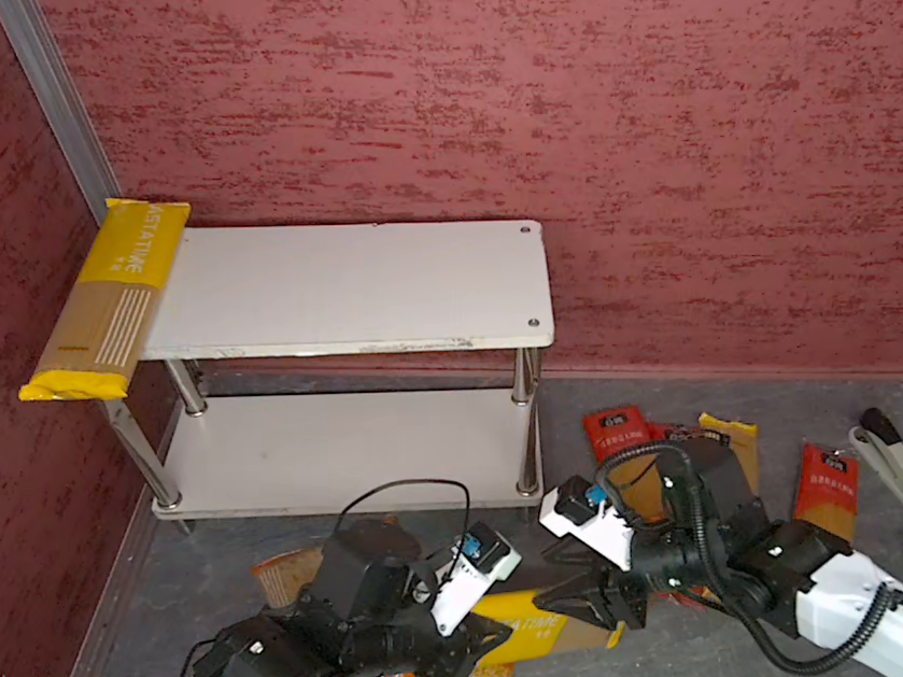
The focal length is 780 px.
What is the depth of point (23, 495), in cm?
87.1
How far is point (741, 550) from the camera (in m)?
0.626
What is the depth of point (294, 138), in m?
0.954
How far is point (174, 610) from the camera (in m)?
0.983
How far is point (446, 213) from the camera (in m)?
1.032
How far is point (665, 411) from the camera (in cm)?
121.1
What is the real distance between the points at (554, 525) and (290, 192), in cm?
62.0
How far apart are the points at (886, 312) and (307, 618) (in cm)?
98.1
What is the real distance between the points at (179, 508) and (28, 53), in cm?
54.4
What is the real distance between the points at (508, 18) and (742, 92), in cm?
28.2
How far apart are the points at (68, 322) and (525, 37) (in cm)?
56.4
